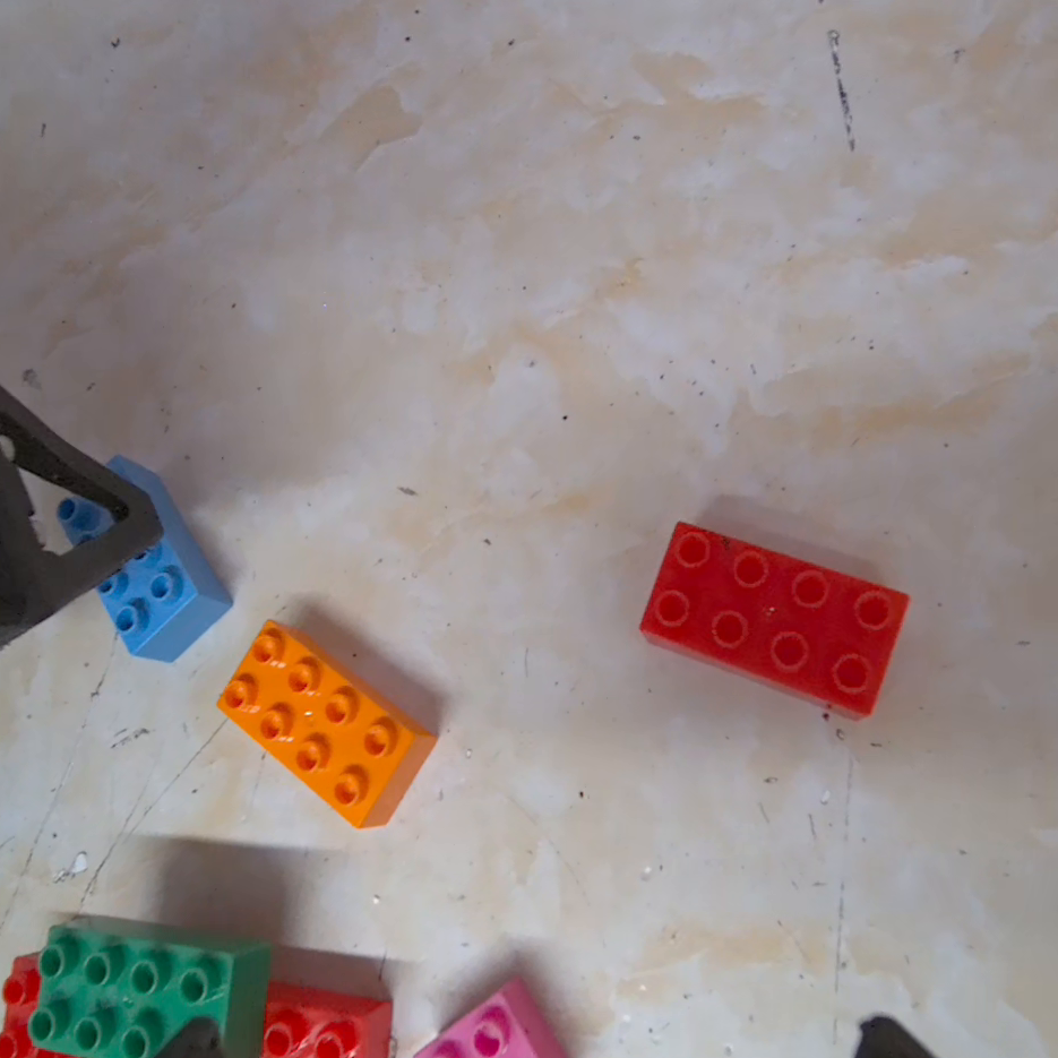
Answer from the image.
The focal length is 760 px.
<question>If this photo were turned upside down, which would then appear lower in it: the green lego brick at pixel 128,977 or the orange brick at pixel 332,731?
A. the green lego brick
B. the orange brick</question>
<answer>B</answer>
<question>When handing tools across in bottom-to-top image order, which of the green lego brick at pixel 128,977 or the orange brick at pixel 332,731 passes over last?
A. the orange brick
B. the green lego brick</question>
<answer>A</answer>
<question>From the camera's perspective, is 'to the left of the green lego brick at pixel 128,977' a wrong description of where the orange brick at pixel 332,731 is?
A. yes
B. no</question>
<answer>A</answer>
